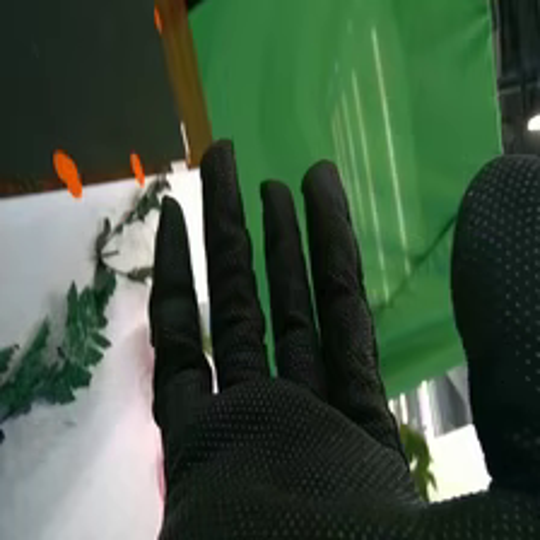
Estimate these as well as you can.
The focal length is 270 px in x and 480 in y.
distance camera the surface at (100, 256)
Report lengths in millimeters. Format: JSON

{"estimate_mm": 224}

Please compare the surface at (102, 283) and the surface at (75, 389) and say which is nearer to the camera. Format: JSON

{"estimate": "surface at (75, 389)"}

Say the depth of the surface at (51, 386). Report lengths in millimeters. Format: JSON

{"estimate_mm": 171}

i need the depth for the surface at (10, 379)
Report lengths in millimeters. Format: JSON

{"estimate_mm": 152}

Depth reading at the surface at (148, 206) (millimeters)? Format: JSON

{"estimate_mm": 298}

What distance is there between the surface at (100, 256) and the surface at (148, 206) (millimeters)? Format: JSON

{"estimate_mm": 81}

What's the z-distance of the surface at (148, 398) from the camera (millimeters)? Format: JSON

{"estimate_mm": 253}

